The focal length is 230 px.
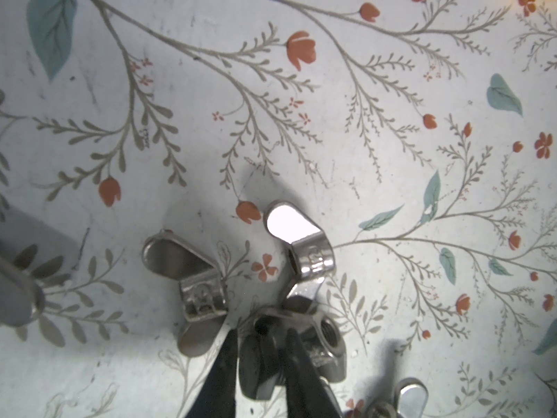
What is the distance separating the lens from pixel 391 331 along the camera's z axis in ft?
0.449

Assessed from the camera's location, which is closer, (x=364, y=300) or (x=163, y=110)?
(x=163, y=110)

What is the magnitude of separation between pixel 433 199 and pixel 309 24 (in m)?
0.109

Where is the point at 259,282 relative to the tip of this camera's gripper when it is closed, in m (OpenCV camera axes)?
(-0.001, -0.018, 0.017)

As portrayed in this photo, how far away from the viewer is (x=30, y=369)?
0.278 ft

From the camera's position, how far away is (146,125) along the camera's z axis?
9.2 centimetres

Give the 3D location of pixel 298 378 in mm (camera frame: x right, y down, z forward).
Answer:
(6, 47, 70)

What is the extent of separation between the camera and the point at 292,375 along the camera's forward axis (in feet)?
0.241

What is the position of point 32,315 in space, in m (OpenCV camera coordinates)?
(-0.081, 0.033, 0.071)

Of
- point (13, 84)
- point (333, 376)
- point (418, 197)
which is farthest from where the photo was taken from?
point (418, 197)

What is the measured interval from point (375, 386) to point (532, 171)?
0.160 m

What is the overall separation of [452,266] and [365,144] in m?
0.089

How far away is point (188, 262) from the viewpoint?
86 millimetres

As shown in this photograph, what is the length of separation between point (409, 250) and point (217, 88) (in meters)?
0.127

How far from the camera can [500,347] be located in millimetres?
165

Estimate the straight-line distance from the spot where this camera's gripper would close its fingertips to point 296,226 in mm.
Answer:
47

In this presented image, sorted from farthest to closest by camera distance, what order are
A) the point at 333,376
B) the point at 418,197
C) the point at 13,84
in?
the point at 418,197, the point at 333,376, the point at 13,84

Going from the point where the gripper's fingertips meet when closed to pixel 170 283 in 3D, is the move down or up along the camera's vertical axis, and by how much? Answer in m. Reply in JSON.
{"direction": "up", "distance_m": 0.021}

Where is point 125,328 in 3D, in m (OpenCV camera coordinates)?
(-0.065, 0.047, 0.094)

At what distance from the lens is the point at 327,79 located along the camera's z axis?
0.115 m

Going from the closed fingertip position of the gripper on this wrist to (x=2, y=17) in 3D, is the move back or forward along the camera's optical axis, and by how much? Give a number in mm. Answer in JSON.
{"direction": "back", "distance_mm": 18}

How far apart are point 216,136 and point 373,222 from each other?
0.295 ft

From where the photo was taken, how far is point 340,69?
0.117 meters

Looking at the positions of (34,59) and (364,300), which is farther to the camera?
(364,300)

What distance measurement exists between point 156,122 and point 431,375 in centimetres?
19.8

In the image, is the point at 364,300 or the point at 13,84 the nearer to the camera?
the point at 13,84

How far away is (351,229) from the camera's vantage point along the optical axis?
0.125 metres
